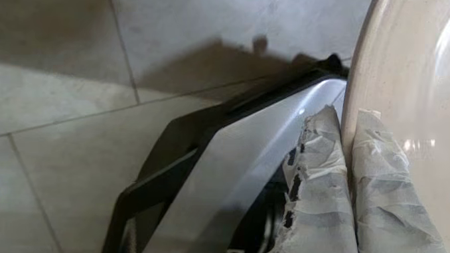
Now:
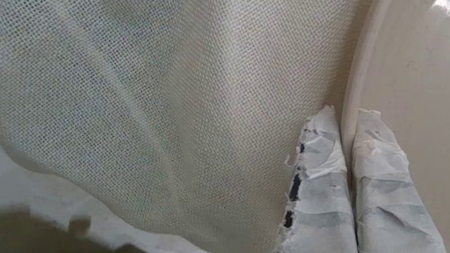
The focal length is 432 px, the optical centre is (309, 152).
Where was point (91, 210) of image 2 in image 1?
[266, 28]
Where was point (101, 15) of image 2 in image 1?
out of view
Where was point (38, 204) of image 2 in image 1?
[227, 32]
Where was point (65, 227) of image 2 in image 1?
[250, 49]
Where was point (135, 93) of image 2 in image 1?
out of view
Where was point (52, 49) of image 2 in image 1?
out of view
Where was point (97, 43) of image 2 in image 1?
out of view
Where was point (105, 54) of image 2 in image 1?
out of view
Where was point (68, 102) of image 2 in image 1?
out of view
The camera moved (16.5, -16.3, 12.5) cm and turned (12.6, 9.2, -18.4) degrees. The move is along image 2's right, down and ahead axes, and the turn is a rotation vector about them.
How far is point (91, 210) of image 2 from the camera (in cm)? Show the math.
Same point in image 1: (266, 28)
Lens distortion: small
Corrected for the turn = (266, 28) rotated by (-12.6, -9.2, 18.4) degrees = (225, 105)
Disparity in x = 225 − 91 = 134 px
Pixels from centre = 225 − 309 = -84 px
Depth = (focal length × move right − pixels from centre × move ahead) / disparity = (432 × 16.5 − (-84) × 12.5) / 134 = (7128 − (-1050)) / 134 = 8178 / 134 = 61.0 cm
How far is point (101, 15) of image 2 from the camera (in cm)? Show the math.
Same point in image 1: out of view, so can't triangulate
Depth ≈ 10.7 cm
